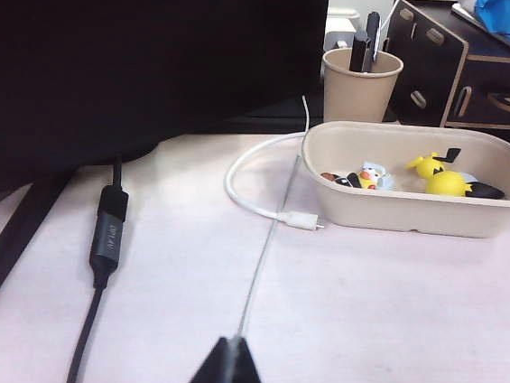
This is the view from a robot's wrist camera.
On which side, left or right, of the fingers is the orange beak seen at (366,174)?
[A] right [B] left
A
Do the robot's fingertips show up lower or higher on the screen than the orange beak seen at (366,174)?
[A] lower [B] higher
A
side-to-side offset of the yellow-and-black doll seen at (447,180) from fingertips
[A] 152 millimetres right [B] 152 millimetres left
A
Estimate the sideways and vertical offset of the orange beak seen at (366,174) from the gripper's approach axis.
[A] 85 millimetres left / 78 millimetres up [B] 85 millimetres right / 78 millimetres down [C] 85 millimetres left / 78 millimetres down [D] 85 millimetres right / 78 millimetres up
B
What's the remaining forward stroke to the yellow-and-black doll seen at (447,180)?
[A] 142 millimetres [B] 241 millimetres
B
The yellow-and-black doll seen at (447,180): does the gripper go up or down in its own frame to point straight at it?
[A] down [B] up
A
